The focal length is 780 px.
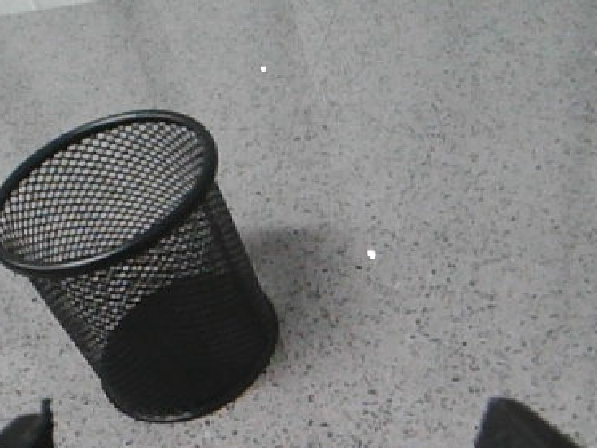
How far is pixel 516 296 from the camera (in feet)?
1.058

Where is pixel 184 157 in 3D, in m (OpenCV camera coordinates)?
(-0.045, -0.027, 0.313)

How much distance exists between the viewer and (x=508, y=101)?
1.383ft

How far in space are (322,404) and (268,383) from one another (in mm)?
27

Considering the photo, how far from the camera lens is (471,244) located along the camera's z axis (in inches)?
13.83

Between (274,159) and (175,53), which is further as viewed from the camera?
(175,53)

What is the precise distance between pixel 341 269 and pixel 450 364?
0.075 meters

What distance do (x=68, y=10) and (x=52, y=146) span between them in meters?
0.400

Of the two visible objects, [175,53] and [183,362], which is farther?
[175,53]

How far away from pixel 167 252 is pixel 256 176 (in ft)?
0.554

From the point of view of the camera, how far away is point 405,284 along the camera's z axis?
343mm

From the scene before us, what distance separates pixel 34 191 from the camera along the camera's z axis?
12.27 inches

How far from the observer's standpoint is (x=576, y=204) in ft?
1.159

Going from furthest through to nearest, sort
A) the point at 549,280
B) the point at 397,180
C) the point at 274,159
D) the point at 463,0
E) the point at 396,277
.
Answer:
the point at 463,0 → the point at 274,159 → the point at 397,180 → the point at 396,277 → the point at 549,280

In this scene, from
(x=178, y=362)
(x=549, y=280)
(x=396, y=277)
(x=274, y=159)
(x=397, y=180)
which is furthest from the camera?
(x=274, y=159)

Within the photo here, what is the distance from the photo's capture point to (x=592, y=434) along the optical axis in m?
0.270

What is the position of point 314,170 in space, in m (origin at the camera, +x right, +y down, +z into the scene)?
(0.008, -0.029, 0.420)

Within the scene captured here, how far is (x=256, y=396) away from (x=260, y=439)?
2.1 cm

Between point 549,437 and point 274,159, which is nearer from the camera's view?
point 549,437

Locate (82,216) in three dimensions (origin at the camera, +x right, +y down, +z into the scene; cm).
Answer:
(-9.2, -0.3, 32.9)

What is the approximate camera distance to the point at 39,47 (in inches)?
24.82

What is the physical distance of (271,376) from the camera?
1.061 ft

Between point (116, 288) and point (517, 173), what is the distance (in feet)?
0.676
